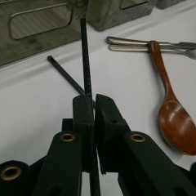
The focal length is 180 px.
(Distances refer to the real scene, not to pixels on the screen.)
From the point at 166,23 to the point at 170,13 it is 5 cm.
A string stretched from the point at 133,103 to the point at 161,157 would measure 16 cm.
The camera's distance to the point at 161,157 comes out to 6 cm.
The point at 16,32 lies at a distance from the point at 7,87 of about 6 cm.
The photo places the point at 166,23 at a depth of 37 cm.
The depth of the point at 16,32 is 19 cm.
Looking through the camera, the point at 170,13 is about 40 cm away.
